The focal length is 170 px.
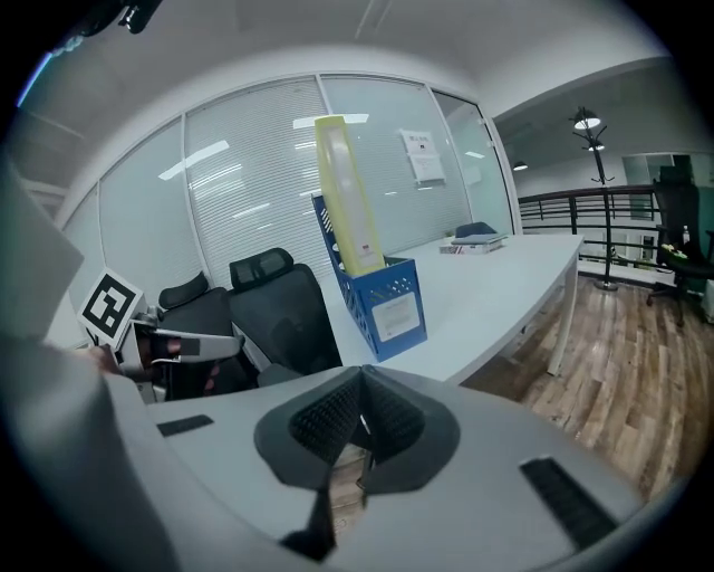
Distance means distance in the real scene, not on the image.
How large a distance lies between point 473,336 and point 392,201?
44.87 inches

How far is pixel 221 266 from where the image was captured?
88.4 centimetres

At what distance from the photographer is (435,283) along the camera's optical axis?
451 millimetres

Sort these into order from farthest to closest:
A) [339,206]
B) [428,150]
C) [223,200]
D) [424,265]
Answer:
1. [428,150]
2. [223,200]
3. [424,265]
4. [339,206]

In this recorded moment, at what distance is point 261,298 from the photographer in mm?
744

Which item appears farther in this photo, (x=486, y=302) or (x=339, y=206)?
(x=486, y=302)

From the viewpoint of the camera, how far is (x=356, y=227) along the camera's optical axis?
19.3 cm

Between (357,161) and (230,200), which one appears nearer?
(230,200)

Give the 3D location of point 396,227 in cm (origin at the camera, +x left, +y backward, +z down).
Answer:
(-26.4, -117.5, -41.4)

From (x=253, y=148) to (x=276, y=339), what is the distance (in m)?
1.180

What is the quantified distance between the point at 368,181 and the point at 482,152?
5.429ft

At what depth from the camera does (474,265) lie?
479 millimetres

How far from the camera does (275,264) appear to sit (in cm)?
85.1

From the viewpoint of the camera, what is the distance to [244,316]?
0.654m

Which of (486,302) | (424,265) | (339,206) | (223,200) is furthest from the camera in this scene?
(223,200)

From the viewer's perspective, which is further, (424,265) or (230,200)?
(230,200)

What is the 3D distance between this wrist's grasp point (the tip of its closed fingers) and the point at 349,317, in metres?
0.303

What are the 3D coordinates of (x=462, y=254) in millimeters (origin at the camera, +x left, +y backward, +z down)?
(-436, -650, -129)

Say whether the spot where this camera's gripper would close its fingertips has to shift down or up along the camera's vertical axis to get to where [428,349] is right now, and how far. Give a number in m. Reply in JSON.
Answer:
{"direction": "down", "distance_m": 0.042}

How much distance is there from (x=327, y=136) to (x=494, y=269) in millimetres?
498

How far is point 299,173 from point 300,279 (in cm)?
68.3

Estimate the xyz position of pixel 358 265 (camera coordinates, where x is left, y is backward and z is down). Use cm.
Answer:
(0.2, -20.0, -2.3)

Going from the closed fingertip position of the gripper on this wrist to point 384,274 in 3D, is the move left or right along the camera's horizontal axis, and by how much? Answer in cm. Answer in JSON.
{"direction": "right", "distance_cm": 3.7}

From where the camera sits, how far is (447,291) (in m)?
0.380

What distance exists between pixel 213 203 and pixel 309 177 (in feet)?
2.111

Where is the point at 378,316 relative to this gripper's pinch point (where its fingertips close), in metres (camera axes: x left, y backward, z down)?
(-0.031, -0.111, -0.010)

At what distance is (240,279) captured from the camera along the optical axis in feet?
2.314
